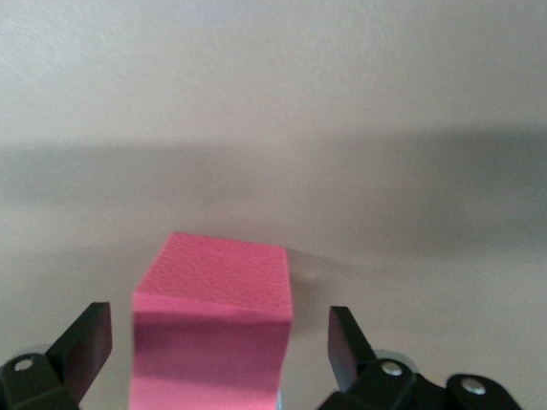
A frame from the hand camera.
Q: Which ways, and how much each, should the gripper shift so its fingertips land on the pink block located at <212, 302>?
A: 0.1 cm to the left, 2.2 cm up, 2.8 cm back
